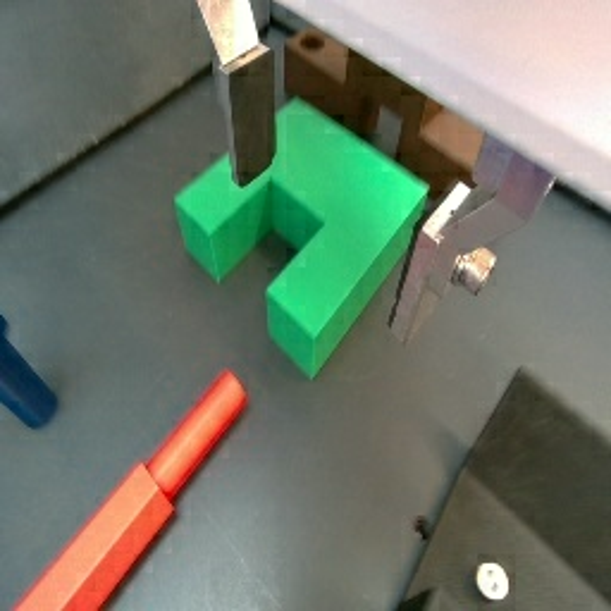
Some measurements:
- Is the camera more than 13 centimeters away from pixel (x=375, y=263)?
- yes
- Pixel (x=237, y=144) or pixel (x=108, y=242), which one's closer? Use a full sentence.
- When pixel (x=108, y=242) and pixel (x=237, y=144) are compared by distance to the camera, the closer is pixel (x=237, y=144).
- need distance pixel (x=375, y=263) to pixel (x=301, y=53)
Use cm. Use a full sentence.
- In the real scene, pixel (x=375, y=263) and pixel (x=301, y=53) are separated by 15.1 centimeters, point to point.
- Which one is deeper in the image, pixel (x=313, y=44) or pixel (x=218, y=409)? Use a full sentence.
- In terms of distance to the camera, between pixel (x=218, y=409) and pixel (x=313, y=44) the larger belongs to pixel (x=313, y=44).
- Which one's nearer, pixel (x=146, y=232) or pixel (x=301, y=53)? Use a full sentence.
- In the depth comparison of pixel (x=146, y=232) and pixel (x=301, y=53), the closer one is pixel (x=146, y=232).
